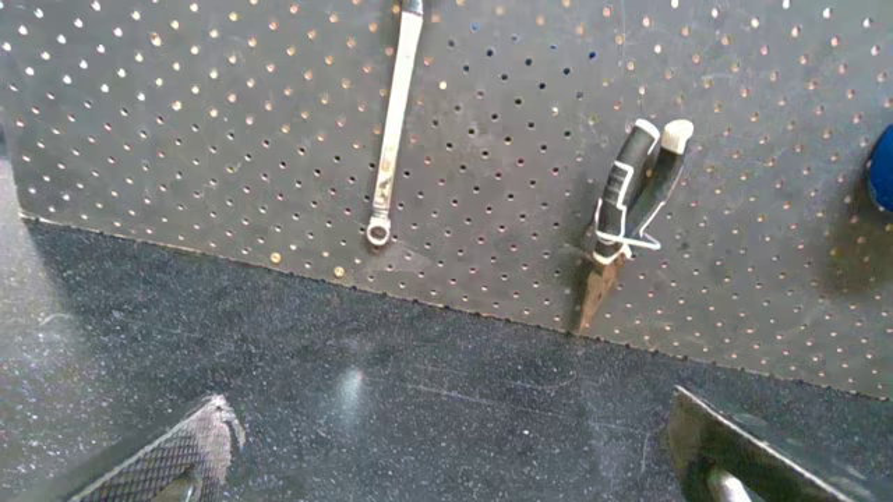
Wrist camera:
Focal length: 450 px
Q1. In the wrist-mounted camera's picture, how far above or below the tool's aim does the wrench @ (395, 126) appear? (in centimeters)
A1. 1.4 up

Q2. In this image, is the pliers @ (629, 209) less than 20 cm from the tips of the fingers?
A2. No

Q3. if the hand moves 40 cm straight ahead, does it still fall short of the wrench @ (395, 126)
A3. No

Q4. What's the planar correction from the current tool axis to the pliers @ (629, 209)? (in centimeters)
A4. 12.2 to the right, 4.2 down

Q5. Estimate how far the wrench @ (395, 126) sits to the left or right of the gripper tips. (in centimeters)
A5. 4.4 to the left

